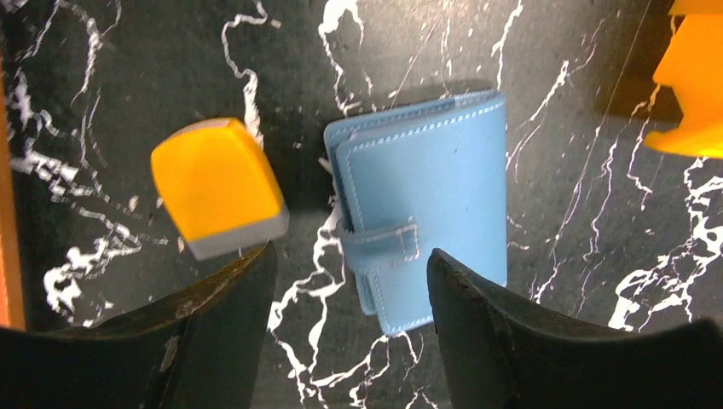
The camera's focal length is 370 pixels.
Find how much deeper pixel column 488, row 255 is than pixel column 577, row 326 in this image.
10.7 cm
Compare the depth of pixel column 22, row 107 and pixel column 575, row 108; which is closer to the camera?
pixel column 22, row 107
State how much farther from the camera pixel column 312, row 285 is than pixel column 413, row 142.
5.6 cm
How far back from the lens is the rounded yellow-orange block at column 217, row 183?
14.5 cm
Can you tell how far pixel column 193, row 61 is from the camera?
14.3 cm
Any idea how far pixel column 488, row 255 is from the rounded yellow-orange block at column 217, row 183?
12.8 cm
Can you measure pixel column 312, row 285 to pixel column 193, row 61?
12.1 cm
